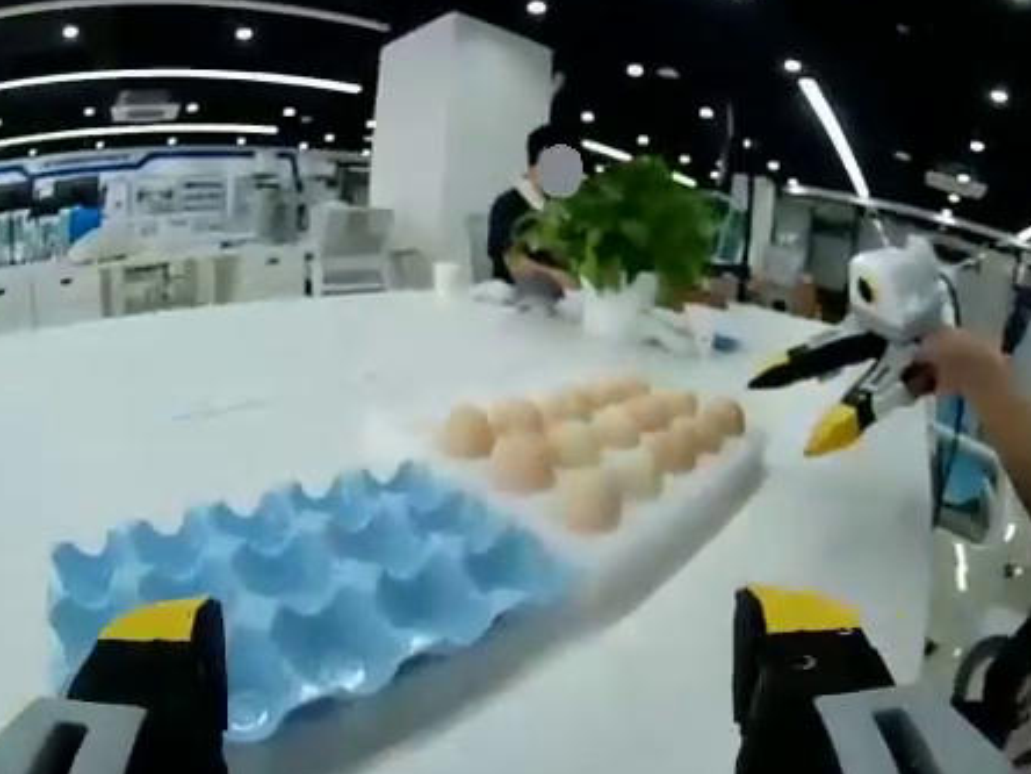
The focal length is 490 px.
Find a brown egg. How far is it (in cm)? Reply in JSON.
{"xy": [521, 463], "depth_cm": 29.8}
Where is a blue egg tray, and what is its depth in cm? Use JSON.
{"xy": [344, 584], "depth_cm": 19.2}
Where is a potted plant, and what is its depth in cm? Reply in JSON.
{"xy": [632, 231], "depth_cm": 75.3}
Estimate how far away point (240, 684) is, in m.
0.145
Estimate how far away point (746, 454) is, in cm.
35.9
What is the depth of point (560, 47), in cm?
366.4
